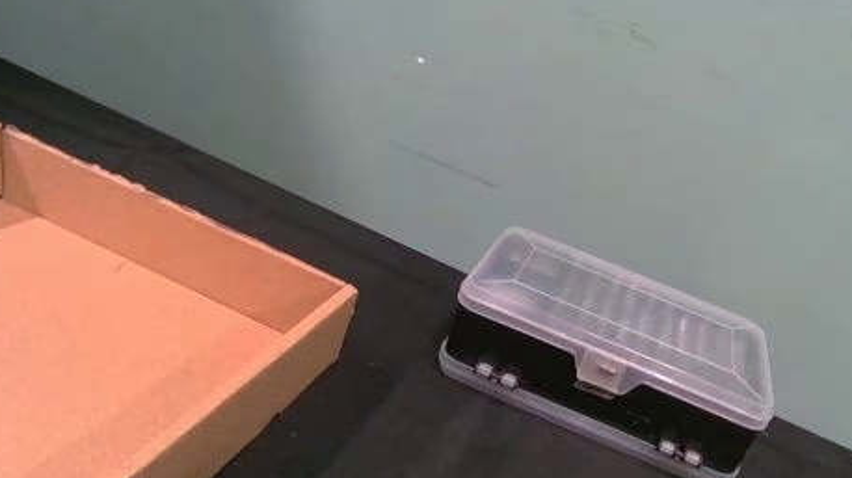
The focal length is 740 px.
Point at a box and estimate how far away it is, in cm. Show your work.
Location: (650, 371)
Edge pixels: (460, 292), (769, 421)
Size in the image = √((769 - 460)² + (421 - 292)²) = 335 px
Real size ≈ 15.2 cm
Distance from the camera = focal length × real size / size in the image = 740 × 15.2 / 335 = 33.6 cm
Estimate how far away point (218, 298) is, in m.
0.35
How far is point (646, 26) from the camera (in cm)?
62.2
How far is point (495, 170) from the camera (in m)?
0.71
